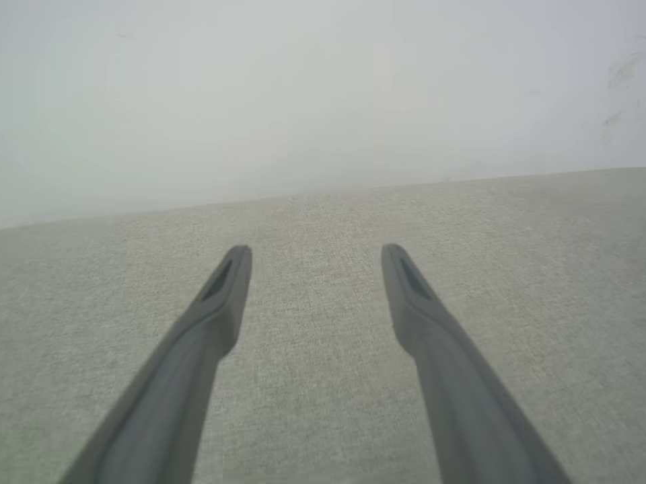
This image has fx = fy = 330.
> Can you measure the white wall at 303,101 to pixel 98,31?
about 283 mm
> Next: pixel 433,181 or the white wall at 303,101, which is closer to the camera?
the white wall at 303,101
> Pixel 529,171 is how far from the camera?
about 650 mm
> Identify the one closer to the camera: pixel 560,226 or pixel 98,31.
pixel 560,226
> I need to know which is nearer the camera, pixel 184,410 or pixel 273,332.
pixel 184,410
